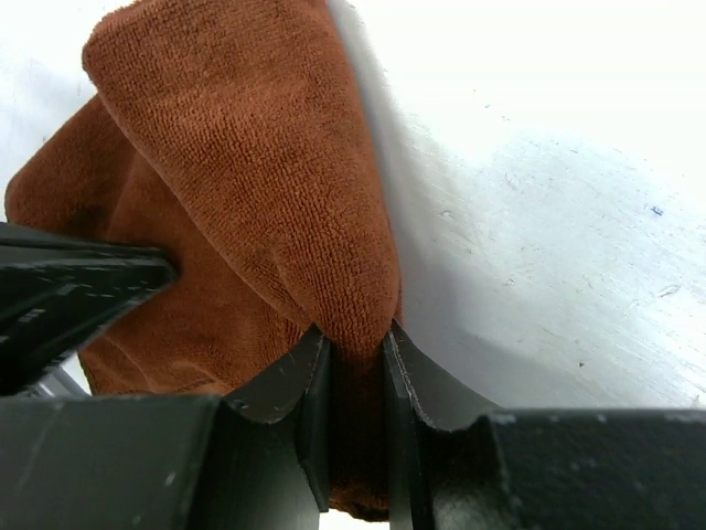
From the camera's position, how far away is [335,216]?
0.387 ft

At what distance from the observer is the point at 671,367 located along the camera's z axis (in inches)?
4.75

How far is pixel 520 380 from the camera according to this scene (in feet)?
0.470

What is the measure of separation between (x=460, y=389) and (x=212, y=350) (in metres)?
0.132

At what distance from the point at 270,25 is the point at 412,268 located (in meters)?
0.088

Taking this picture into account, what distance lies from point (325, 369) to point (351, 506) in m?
0.057

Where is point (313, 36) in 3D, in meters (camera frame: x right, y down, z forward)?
(-0.014, -0.070, 0.129)

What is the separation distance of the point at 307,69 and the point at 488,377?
4.50 inches

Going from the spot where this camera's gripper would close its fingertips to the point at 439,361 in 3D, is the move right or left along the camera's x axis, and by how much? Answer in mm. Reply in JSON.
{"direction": "right", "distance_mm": 29}

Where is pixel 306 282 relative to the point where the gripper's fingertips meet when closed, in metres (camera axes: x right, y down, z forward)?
(-0.014, -0.015, -0.030)

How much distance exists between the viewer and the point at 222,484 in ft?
0.118

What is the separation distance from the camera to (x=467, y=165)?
13.6 cm

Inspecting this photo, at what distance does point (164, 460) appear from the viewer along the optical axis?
0.031 metres

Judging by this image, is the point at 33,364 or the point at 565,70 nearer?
the point at 565,70

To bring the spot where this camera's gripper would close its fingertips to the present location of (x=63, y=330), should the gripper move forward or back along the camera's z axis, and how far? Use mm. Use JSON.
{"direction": "forward", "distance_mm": 23}

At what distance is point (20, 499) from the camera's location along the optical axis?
0.029m

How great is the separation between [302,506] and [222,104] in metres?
0.103

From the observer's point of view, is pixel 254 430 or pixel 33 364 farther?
pixel 33 364

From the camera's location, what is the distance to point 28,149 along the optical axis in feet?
0.853

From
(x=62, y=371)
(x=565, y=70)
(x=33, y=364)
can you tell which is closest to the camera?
(x=565, y=70)

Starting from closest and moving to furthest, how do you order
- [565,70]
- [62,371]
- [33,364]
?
[565,70], [33,364], [62,371]

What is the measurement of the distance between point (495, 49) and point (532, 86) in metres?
0.016

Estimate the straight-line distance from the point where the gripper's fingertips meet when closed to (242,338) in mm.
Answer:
56

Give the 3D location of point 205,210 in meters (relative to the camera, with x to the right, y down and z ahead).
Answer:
(-0.046, -0.018, 0.127)

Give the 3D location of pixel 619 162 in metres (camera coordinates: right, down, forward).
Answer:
(0.070, -0.029, 0.116)

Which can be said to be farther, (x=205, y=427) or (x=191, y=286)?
(x=191, y=286)

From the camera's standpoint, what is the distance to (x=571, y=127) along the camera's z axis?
0.120 meters
